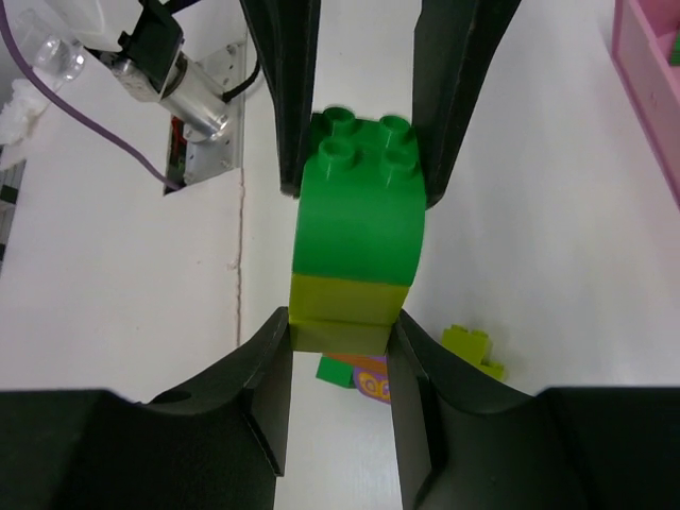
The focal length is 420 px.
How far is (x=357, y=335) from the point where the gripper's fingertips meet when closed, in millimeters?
19

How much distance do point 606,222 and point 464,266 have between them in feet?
0.356

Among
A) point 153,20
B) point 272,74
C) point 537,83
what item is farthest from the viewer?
point 153,20

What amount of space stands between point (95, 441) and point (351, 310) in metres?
0.091

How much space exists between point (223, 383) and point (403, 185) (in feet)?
0.210

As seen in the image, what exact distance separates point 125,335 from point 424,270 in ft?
1.253

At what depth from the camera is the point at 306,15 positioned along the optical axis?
0.292 ft

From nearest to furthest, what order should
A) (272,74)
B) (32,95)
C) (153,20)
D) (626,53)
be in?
(272,74) → (626,53) → (153,20) → (32,95)

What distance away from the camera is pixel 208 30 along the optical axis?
604 mm

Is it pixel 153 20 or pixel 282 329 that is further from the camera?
pixel 153 20

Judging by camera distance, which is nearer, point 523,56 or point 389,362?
point 389,362

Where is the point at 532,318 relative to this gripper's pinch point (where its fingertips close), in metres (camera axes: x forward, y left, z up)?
(0.166, -0.143, -0.022)

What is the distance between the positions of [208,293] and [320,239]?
0.393 metres

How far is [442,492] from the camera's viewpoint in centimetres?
7.0

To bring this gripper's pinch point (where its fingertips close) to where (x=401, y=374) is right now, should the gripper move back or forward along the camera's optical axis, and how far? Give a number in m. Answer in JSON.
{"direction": "back", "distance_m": 0.039}

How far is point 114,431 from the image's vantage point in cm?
3.7

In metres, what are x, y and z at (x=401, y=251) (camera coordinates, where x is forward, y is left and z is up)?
(0.108, -0.014, 0.002)

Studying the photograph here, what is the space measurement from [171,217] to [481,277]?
39.3 cm

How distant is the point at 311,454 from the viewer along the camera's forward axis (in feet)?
1.196

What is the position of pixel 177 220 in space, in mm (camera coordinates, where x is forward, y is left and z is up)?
(526, 214, 50)

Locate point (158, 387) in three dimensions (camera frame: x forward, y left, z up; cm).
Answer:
(46.4, 21.1, -14.2)

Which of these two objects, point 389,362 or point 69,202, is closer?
point 389,362

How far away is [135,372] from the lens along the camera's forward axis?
488 mm

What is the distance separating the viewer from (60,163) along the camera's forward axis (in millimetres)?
715

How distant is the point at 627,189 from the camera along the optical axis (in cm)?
30.9

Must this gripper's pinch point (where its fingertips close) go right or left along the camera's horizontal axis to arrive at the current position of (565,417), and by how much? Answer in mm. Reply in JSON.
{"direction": "right", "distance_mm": 22}

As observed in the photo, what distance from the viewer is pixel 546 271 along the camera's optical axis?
31.9cm
